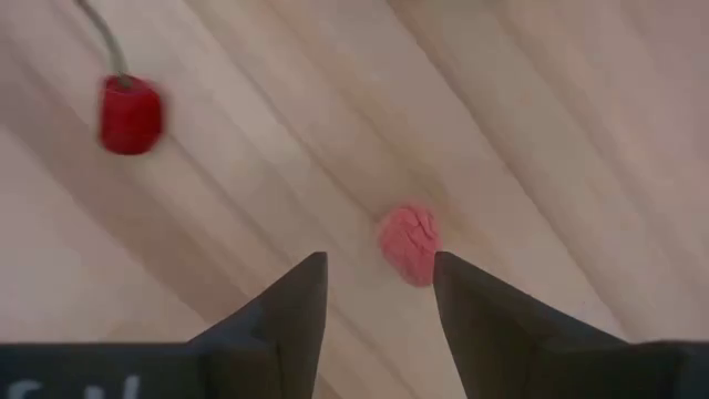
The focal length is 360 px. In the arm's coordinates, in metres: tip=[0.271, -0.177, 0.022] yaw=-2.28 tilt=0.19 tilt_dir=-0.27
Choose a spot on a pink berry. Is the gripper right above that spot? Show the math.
Pink berry: at (410, 244)
Spot straight below the gripper: (385, 231)
Error right in the picture: about 0.010 m
Error up in the picture: about -0.005 m
Picture right, in the arm's axes = (cos(yaw), sin(yaw)) = (cos(-2.28), sin(-2.28)) = (-0.651, -0.759)
Picture up, in the arm's axes = (-sin(yaw), cos(yaw)) = (0.759, -0.651)
Move = error right * picture right + error up * picture up = 0.010 * (-0.651, -0.759) + (-0.005) * (0.759, -0.651) = (-0.010, -0.004) m
Target = tip + move = (0.271, -0.177) + (-0.010, -0.004) = (0.261, -0.181) m
Distance to move = sqrt((-0.010)^2 + (-0.004)^2) = 0.011 m
Lined up (within 0.02 m)? 0.011 < 0.02, so yes
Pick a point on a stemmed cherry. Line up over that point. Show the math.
Stemmed cherry: at (131, 113)
Spot straight below the gripper: (385, 231)
Error right in the picture: about -0.093 m
Error up in the picture: about 0.045 m
Picture right, in the arm's axes = (cos(yaw), sin(yaw)) = (cos(-2.28), sin(-2.28)) = (-0.651, -0.759)
Picture up, in the arm's axes = (-sin(yaw), cos(yaw)) = (0.759, -0.651)
Move = error right * picture right + error up * picture up = -0.093 * (-0.651, -0.759) + 0.045 * (0.759, -0.651) = (0.095, 0.041) m
Target = tip + move = (0.271, -0.177) + (0.095, 0.041) = (0.366, -0.136) m
Distance to move = sqrt(0.095^2 + 0.041^2) = 0.103 m
Lined up before the move (within 0.02 m)? 0.103 >= 0.02, so no
